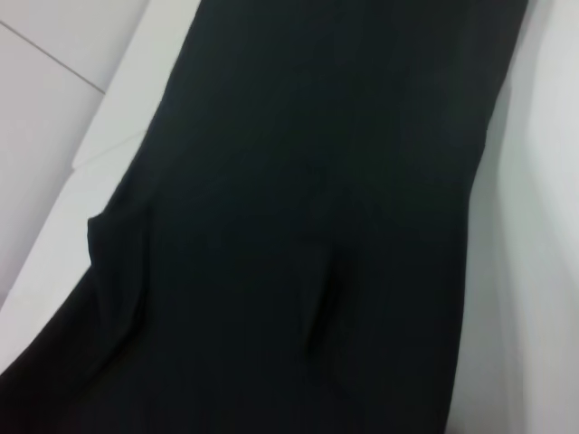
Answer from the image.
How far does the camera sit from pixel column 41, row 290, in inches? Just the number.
28.1
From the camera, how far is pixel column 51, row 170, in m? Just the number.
0.941
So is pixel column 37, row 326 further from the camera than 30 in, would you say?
Nope
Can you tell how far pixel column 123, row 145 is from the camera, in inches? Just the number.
30.2
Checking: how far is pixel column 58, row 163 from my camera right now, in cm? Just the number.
95.0
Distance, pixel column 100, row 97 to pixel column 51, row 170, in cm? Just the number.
16.7
